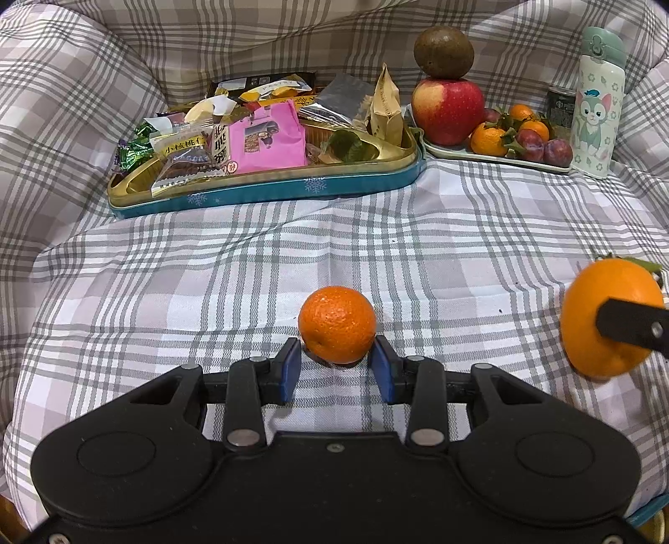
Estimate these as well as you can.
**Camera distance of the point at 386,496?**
0.045 meters.

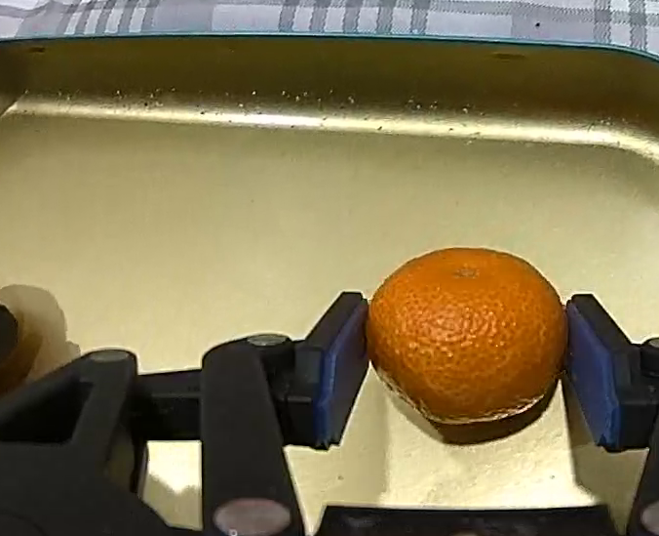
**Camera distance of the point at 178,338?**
0.212 meters.

